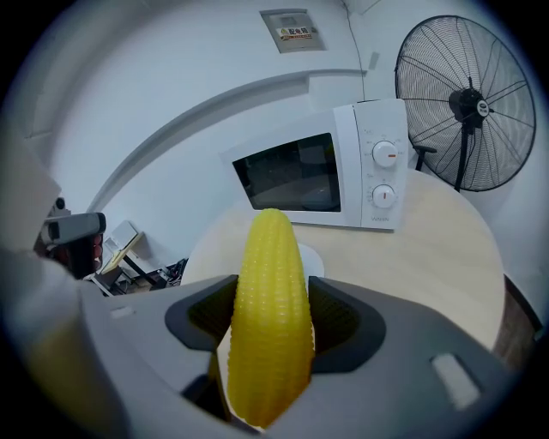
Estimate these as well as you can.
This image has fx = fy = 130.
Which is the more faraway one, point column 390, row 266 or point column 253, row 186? point column 253, row 186
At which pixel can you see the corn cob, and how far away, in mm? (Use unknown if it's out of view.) column 269, row 325, 57mm
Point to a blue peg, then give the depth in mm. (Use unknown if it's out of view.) unknown
